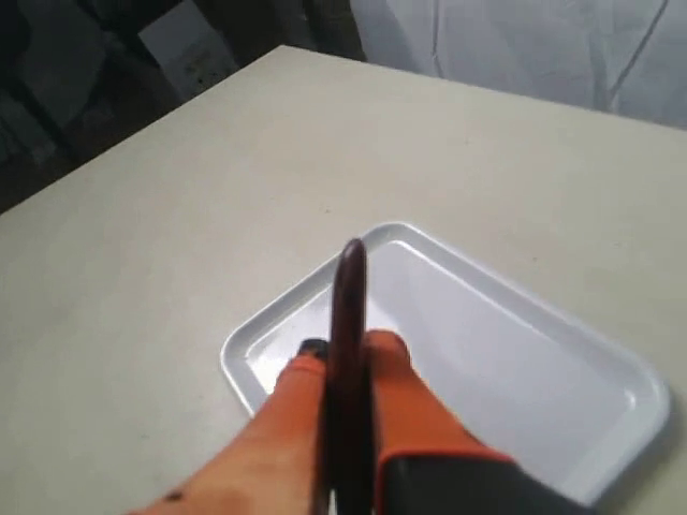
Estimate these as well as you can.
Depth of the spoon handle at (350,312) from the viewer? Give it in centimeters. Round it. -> 9 cm
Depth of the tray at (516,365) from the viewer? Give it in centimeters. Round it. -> 33 cm
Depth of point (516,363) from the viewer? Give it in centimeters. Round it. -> 33 cm
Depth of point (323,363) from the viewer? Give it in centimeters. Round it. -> 10 cm
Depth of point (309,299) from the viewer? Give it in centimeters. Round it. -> 44 cm
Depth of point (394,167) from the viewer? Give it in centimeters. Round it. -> 54 cm
